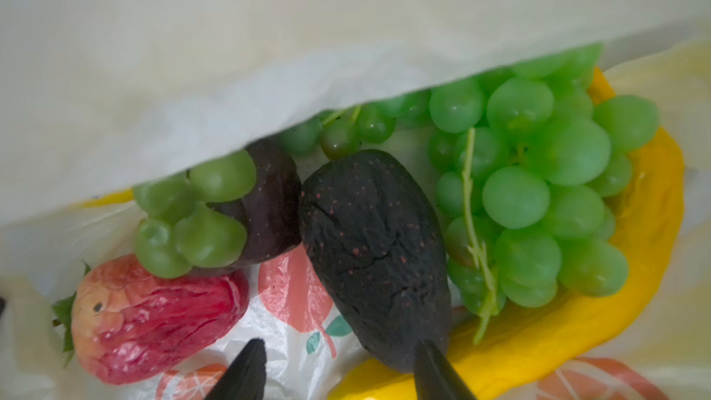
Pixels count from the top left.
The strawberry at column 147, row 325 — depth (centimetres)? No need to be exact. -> roughly 12 centimetres
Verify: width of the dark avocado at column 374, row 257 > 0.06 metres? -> no
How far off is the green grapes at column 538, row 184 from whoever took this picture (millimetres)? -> roughly 89 millimetres
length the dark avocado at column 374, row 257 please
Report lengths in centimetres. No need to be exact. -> roughly 8 centimetres
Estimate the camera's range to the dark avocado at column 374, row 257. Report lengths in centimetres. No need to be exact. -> roughly 10 centimetres
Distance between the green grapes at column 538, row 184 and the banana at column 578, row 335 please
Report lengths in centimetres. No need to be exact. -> roughly 7 centimetres
